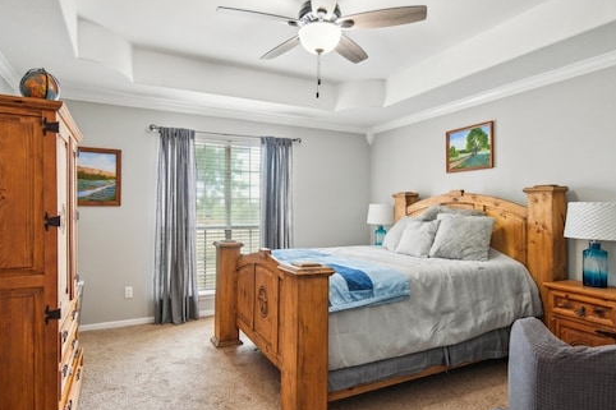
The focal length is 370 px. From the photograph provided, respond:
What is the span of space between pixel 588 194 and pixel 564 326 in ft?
3.50

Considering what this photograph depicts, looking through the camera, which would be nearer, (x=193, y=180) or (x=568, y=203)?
(x=568, y=203)

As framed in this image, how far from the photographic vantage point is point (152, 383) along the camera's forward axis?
8.72 feet

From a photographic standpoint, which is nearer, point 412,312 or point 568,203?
point 412,312

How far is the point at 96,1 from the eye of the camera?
2.57 metres

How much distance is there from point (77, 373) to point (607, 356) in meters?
2.96

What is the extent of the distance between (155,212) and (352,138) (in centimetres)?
287

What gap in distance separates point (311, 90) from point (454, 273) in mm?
2621

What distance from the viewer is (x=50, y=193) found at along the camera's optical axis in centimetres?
180

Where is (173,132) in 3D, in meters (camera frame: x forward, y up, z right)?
(4.07, 0.81, -1.51)

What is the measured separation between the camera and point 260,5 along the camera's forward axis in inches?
104

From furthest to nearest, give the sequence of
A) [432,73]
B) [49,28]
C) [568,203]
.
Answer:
[432,73], [568,203], [49,28]

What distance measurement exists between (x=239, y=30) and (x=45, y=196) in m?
2.00

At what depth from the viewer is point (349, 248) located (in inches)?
155

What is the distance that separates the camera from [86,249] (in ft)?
12.3

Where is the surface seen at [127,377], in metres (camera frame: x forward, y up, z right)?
(2.74, -1.31, -1.37)

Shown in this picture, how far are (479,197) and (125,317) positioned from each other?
3.91m

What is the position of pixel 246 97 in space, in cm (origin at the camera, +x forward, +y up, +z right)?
(390, 114, -66)

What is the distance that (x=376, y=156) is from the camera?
5.38 meters

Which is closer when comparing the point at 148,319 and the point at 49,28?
the point at 49,28

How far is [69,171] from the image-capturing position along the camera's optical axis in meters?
2.25

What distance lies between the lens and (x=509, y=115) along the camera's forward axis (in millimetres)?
3596

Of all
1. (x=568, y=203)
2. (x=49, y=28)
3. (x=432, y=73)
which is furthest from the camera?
(x=432, y=73)
